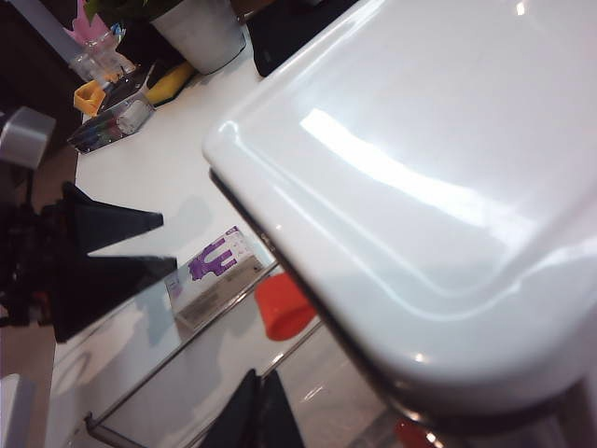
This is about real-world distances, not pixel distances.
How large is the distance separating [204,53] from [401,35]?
793 millimetres

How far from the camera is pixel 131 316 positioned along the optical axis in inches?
15.69

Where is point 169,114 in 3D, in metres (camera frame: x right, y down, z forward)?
(-0.259, -0.209, 0.820)

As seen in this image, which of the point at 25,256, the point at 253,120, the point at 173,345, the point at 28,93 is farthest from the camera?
the point at 28,93

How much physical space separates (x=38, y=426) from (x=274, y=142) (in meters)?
0.38

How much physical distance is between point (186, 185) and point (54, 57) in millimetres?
1939

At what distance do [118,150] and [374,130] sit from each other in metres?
0.83

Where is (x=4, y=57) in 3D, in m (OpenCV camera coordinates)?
(-1.666, -0.919, 2.351)

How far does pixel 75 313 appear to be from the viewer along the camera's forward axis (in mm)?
276

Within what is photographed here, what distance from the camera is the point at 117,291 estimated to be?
0.29 metres

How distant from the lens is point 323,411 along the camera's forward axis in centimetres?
23.6

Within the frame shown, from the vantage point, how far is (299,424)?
238mm

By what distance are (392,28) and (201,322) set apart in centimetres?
26.2

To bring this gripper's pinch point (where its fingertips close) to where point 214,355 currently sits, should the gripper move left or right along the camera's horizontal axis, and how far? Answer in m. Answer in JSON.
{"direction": "left", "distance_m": 0.056}

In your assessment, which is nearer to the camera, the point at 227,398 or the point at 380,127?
the point at 380,127

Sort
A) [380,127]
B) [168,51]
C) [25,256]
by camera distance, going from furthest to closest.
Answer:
[168,51]
[25,256]
[380,127]

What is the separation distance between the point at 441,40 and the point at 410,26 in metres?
0.02

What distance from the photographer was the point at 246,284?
0.33m

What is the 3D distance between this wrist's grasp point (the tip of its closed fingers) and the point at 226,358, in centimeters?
21.7

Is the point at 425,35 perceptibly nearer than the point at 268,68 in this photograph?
Yes

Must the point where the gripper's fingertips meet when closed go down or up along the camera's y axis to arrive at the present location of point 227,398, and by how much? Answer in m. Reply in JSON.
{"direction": "down", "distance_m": 0.076}

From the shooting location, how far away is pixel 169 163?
2.077 feet

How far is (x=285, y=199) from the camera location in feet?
0.33

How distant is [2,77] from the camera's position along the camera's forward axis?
2502 millimetres

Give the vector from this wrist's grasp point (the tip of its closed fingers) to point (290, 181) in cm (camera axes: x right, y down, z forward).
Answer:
(0.6, -4.7, 0.9)

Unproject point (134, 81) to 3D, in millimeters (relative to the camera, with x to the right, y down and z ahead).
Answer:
(-384, -320, 968)
